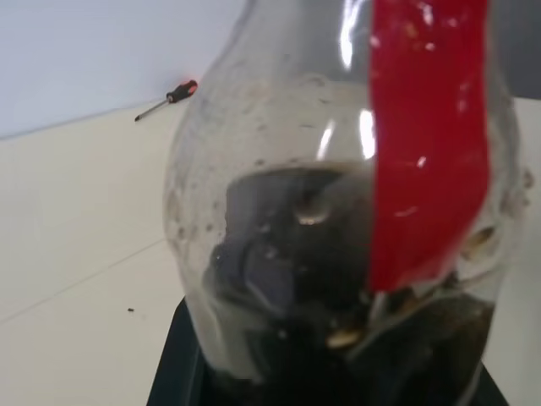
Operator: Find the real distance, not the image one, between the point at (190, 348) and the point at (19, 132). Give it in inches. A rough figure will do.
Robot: 23
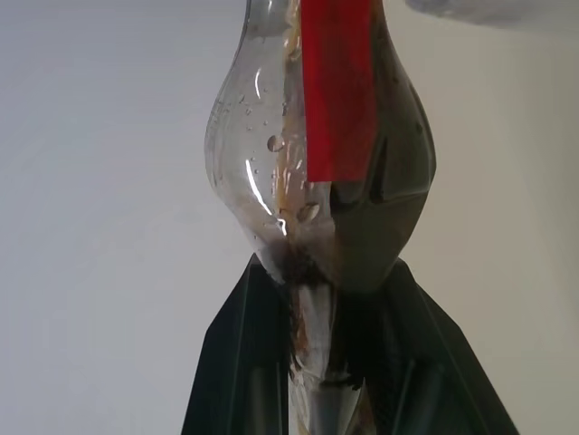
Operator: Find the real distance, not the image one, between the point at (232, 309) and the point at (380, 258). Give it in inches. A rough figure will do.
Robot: 1
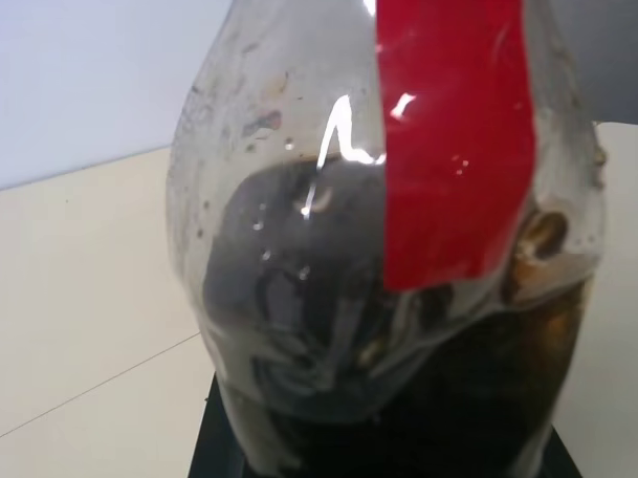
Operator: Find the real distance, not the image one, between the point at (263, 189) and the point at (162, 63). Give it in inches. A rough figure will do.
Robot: 19
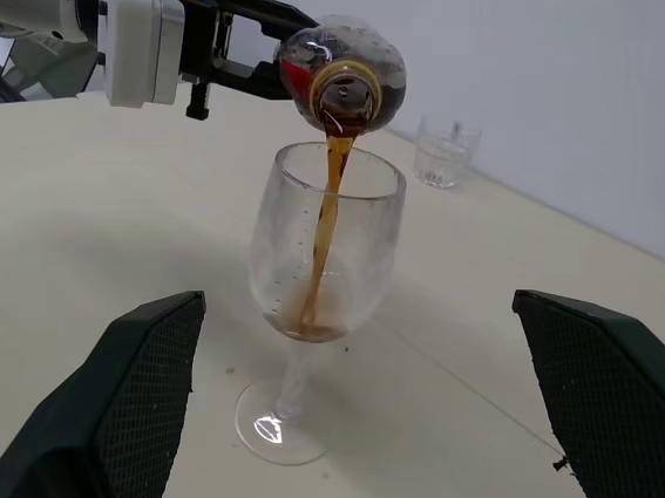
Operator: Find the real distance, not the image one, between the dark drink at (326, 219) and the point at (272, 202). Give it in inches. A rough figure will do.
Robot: 1
